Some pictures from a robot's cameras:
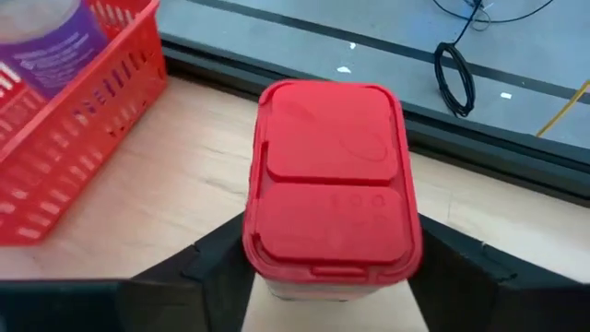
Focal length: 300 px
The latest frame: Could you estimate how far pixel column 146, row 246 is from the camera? 15.8cm
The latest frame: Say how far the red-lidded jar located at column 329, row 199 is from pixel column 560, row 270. 15.1cm
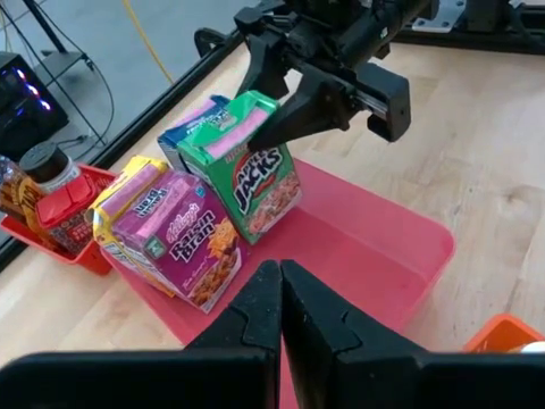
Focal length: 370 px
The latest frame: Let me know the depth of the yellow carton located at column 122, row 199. 27.5cm
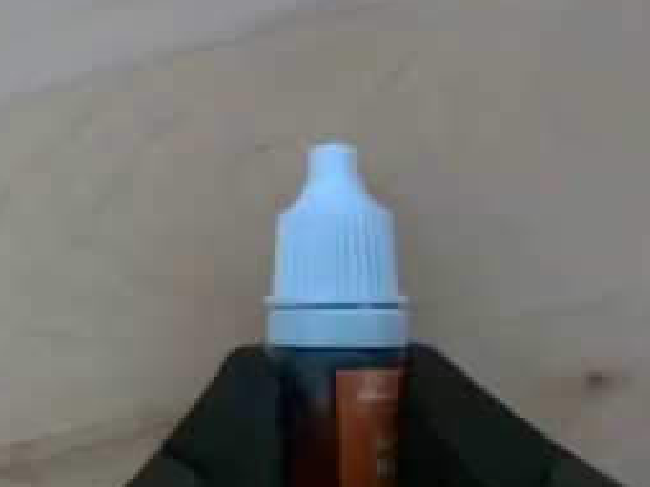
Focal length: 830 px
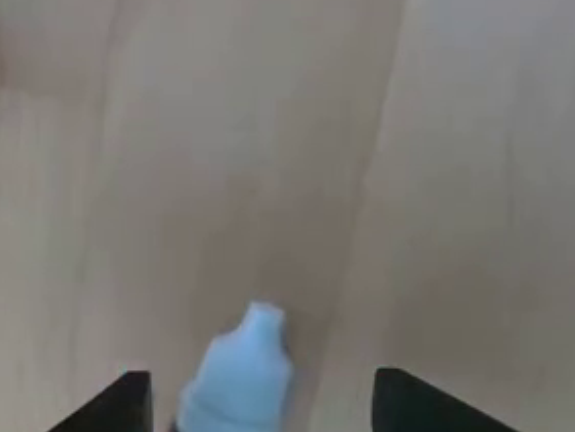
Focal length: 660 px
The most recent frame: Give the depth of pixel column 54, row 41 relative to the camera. 11.6cm
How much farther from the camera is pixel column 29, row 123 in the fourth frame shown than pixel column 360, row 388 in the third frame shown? 2.8cm
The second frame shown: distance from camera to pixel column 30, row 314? 38.6cm
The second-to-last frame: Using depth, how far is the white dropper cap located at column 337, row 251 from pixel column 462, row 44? 3.1cm
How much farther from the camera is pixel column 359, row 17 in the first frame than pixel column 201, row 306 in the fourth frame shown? 144.3cm
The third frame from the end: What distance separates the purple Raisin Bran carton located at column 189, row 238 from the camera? 28.1cm
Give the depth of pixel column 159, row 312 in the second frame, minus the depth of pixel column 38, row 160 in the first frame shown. 19.8cm
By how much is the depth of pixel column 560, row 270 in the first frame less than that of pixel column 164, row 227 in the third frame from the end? 11.0cm
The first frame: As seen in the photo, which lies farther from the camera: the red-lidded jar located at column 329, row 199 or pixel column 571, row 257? pixel column 571, row 257
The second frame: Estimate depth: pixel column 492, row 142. 39.8cm
